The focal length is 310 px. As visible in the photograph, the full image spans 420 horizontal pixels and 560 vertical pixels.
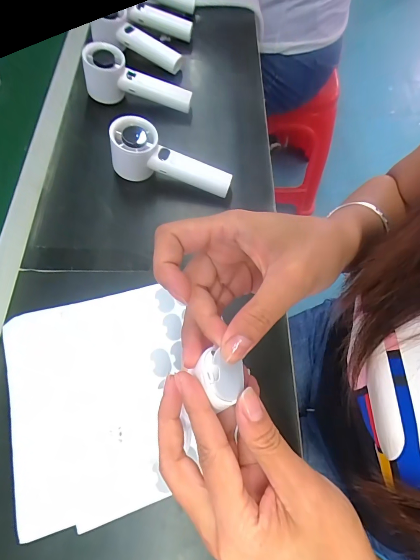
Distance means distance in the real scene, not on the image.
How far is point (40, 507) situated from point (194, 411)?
215 mm

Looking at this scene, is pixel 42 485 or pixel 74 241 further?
pixel 74 241

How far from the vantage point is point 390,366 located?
0.21 metres

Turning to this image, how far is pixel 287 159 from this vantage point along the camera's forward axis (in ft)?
4.86

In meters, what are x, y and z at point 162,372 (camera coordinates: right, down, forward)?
(-0.048, 0.094, 0.322)

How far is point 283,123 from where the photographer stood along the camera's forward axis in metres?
0.94

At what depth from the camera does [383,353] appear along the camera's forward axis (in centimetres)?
21.0

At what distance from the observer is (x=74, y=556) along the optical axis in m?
0.26

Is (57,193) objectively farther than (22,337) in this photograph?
Yes

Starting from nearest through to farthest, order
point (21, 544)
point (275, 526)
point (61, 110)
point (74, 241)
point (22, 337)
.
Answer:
point (275, 526), point (21, 544), point (22, 337), point (74, 241), point (61, 110)

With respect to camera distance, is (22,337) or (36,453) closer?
(36,453)

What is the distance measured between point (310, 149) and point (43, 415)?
150.2cm

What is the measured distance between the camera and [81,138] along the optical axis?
0.45 meters

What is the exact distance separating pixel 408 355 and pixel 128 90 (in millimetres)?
483

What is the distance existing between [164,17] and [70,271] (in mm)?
456

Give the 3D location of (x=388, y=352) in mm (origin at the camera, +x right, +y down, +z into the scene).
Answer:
(118, 48, 208)

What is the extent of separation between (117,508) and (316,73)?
0.96 meters

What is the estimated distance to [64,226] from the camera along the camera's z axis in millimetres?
384

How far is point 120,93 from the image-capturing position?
0.47 m

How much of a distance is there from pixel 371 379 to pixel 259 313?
0.11 m

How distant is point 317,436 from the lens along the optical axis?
40.0cm

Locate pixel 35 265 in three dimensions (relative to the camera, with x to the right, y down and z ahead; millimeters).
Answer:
(-201, -17, 361)

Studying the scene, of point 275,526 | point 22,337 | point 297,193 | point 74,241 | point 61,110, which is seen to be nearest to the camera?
point 275,526
